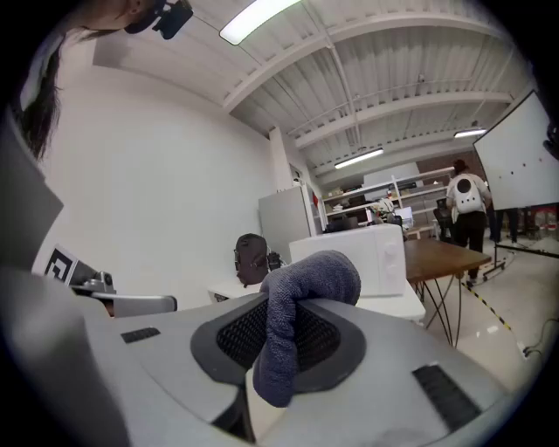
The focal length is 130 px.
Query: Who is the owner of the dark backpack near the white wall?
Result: The photograph does not show who owns the backpack, so I cannot tell.
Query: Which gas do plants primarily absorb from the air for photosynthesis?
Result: Carbon dioxide
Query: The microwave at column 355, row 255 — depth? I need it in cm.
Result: 43 cm
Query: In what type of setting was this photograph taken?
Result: An indoor workshop or laboratory
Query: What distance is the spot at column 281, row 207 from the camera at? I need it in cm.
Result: 128 cm
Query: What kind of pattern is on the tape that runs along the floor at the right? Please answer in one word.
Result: Striped
